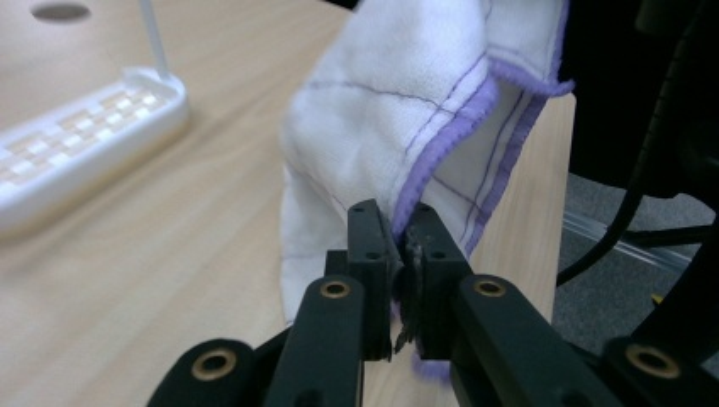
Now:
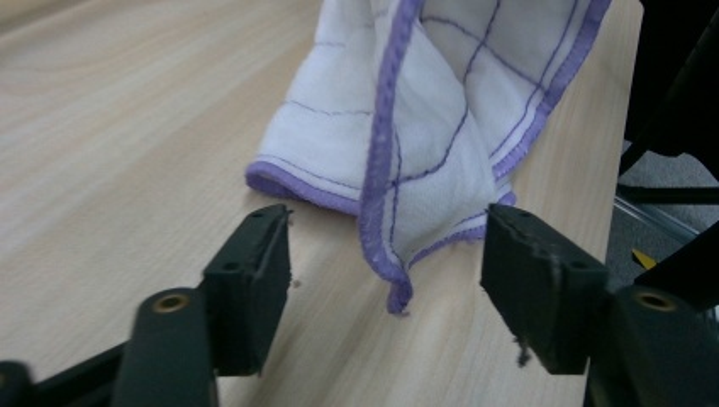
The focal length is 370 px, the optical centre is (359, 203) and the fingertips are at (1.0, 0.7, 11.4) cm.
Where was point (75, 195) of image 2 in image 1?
[129, 331]
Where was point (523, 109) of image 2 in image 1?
[464, 225]
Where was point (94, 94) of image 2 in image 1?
[139, 248]
